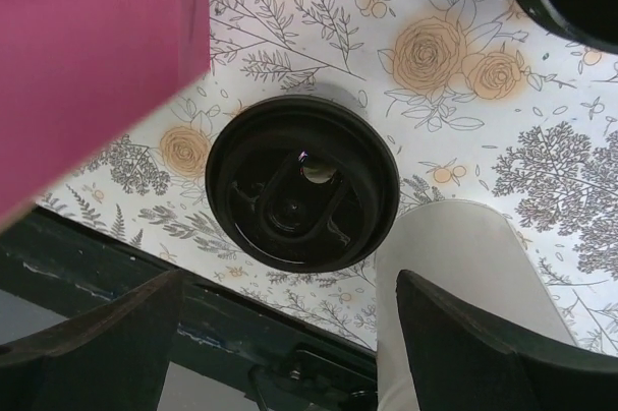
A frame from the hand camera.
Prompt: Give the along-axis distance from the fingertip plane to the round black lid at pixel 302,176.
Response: Around 1.7 inches to go.

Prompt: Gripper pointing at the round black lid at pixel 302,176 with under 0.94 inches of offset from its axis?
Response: Yes

